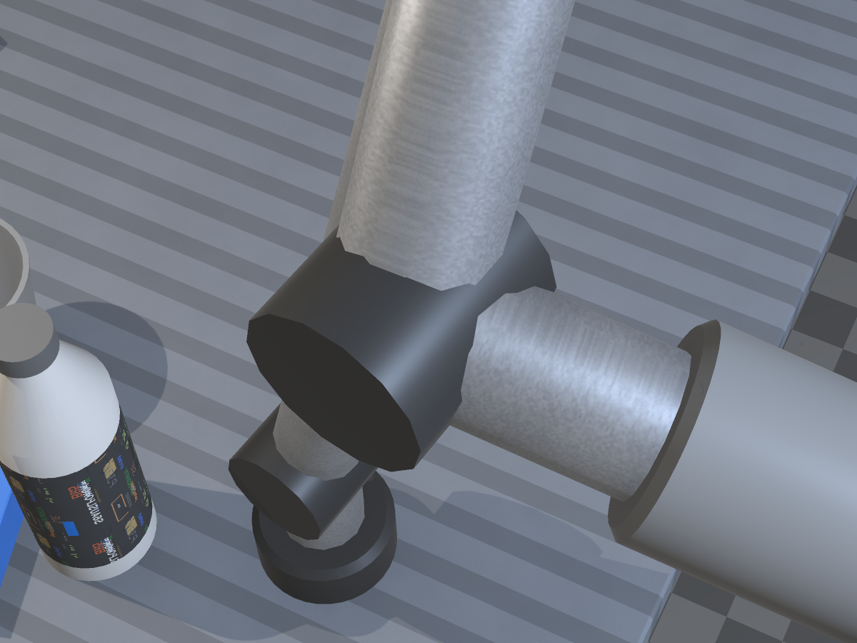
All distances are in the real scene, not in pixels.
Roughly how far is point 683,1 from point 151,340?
401 mm

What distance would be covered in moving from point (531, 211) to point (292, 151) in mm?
148

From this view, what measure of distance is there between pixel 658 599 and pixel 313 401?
453 mm

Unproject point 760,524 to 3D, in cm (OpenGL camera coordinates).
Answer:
(7.9, -4.8, -39.9)

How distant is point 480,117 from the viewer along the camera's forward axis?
38.4 cm

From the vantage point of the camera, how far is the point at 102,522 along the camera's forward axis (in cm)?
80.3

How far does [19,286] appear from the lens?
0.827 metres

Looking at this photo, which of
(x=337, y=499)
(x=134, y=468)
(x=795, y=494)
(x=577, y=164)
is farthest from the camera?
(x=577, y=164)

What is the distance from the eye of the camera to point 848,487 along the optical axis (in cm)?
39.8

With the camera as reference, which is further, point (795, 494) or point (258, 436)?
point (258, 436)

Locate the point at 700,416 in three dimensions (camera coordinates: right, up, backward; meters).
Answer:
(0.064, -0.022, -0.397)

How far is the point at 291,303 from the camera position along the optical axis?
15.75 inches

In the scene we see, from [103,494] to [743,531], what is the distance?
0.448 metres

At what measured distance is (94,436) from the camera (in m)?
0.749

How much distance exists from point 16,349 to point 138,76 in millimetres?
364

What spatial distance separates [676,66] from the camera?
1.029m

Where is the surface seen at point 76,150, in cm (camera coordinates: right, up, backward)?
(-21.0, 10.2, -100.2)

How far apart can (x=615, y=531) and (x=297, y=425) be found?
0.996ft

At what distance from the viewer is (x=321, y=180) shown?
98.6 cm

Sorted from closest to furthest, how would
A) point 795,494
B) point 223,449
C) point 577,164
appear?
point 795,494 → point 223,449 → point 577,164

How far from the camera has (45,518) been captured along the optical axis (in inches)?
31.20

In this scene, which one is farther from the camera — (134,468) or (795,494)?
(134,468)

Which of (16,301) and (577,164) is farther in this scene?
(577,164)
